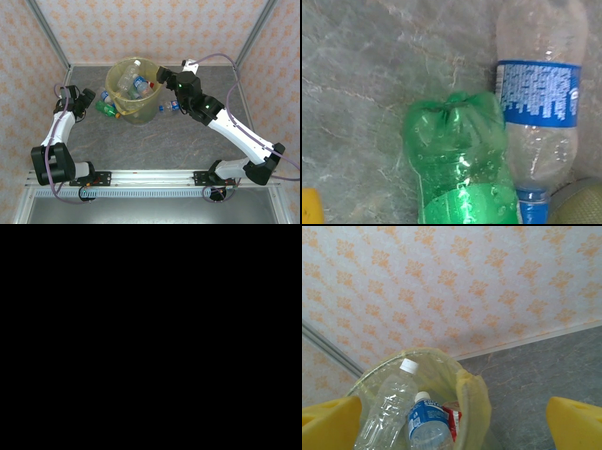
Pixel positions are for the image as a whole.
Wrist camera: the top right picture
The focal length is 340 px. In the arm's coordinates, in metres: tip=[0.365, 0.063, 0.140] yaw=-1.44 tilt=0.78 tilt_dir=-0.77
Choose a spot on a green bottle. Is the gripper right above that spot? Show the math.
Green bottle: pixel (464, 203)
Going straight down, the gripper lands at: (347, 140)
Error right in the picture ≈ 0.044 m
Error up in the picture ≈ -0.031 m
Picture right, in the arm's axes = (cos(yaw), sin(yaw)) = (cos(-1.44), sin(-1.44)) = (0.130, -0.991)
Picture up, in the arm's axes = (-sin(yaw), cos(yaw)) = (0.991, 0.130)
Move = error right × picture right + error up × picture up = 0.044 × (0.130, -0.991) + (-0.031) × (0.991, 0.130) = (-0.025, -0.048) m
Target = tip + move = (0.365, 0.063) + (-0.025, -0.048) = (0.340, 0.015) m
Length of the move = √((-0.025)² + (-0.048)²) = 0.054 m
Lined up (within 0.02 m)? 0.054 ≥ 0.02, so no
